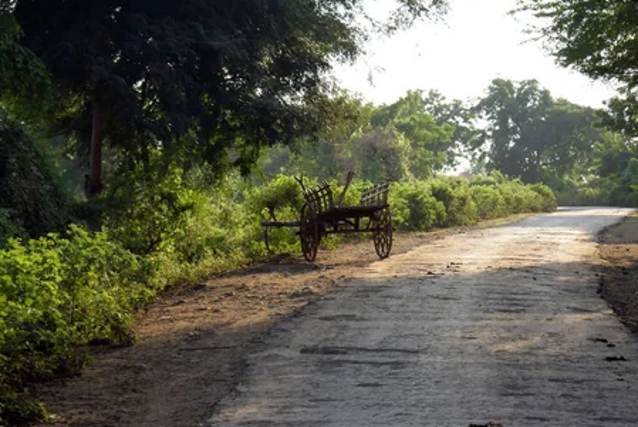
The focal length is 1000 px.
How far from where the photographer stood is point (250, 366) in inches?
365

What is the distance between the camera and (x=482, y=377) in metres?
8.53

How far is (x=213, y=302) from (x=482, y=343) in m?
5.33

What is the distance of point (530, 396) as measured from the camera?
783 cm

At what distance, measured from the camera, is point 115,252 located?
13871mm

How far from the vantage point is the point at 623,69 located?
73.5ft

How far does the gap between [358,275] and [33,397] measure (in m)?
9.65

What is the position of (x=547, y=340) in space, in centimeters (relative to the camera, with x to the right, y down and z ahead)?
(241, 134, 1046)

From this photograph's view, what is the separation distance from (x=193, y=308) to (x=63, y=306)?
3750 mm

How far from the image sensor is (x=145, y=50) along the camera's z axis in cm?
1747

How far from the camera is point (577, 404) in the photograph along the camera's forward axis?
7537 millimetres

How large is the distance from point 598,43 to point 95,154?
1120 cm

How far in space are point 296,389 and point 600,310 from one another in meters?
6.14

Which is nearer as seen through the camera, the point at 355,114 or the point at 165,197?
the point at 165,197

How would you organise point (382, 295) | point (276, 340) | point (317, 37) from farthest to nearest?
point (317, 37)
point (382, 295)
point (276, 340)

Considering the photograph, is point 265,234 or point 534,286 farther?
point 265,234

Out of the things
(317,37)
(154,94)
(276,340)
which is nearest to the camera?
(276,340)

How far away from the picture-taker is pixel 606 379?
8564 millimetres

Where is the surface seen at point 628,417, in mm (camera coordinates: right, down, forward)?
(2232, 1469, 7153)

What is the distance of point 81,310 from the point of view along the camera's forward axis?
10791mm

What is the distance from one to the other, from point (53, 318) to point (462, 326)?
4545mm

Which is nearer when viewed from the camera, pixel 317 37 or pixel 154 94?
pixel 154 94

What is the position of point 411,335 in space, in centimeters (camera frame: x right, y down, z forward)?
(100, 132, 1080)
